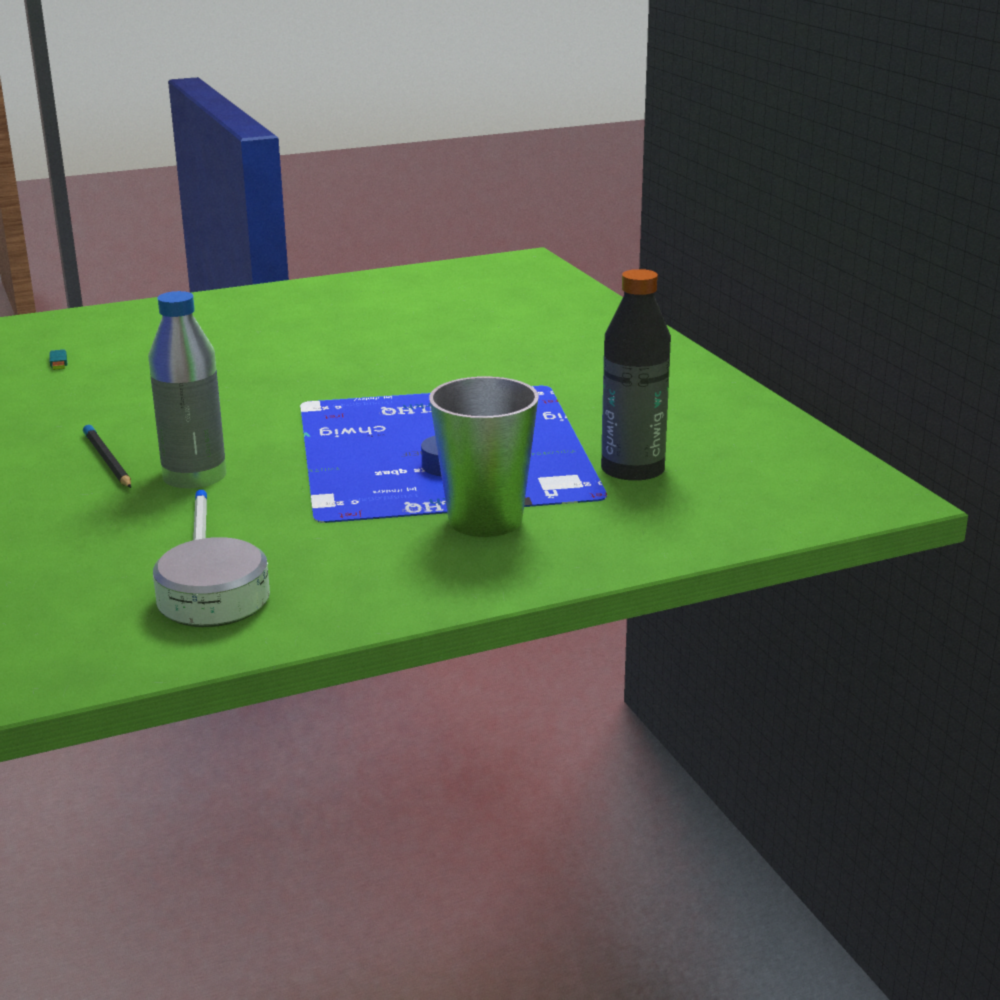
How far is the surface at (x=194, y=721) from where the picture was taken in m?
2.33

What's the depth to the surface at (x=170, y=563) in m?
1.11

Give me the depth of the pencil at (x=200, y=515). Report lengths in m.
1.24

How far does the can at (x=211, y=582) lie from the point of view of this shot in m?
1.08

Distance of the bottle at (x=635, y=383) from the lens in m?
1.28

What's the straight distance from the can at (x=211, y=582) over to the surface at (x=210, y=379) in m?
0.26

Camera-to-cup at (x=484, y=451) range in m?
1.17

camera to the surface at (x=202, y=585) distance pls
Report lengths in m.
1.08

